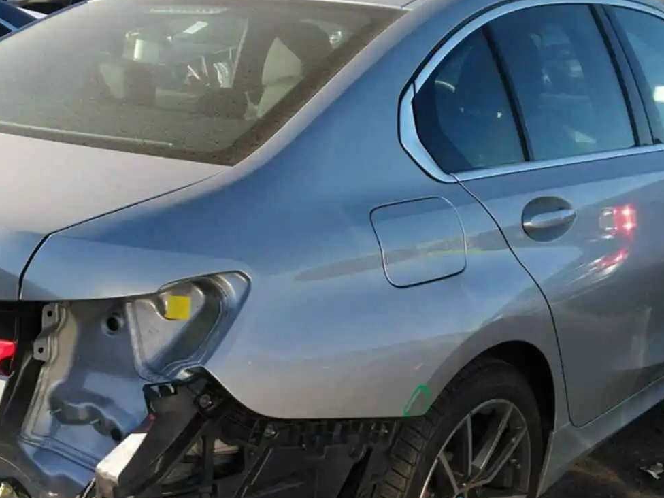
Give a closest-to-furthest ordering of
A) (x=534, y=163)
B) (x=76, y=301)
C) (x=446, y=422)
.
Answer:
(x=76, y=301) → (x=446, y=422) → (x=534, y=163)

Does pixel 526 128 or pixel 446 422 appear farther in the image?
pixel 526 128

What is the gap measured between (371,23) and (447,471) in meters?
1.17

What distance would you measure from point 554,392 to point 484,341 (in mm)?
534

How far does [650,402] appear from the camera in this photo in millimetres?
3456

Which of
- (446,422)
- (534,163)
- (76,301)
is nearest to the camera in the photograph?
(76,301)

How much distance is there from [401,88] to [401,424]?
813 millimetres

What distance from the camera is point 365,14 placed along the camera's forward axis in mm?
2637

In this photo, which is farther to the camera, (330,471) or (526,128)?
(526,128)

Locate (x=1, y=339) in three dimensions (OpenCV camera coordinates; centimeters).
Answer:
(-63, 17, 183)

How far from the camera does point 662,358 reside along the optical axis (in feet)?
11.2

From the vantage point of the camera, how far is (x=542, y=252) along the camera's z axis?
263 cm

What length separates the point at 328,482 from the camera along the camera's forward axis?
205cm

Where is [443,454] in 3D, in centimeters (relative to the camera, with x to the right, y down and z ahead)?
(28, 52, 244)

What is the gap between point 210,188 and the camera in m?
1.96

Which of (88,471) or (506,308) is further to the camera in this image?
(506,308)

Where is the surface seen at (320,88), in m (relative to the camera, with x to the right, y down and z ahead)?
(-0.03, -0.37, 2.32)

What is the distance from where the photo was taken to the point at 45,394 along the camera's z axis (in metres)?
1.84

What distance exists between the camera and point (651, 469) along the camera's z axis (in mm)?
3729

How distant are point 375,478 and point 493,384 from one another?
1.57ft

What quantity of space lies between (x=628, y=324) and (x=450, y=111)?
40.2 inches

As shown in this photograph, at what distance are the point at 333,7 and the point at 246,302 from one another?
1159 mm

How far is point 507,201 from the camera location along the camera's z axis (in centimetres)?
256
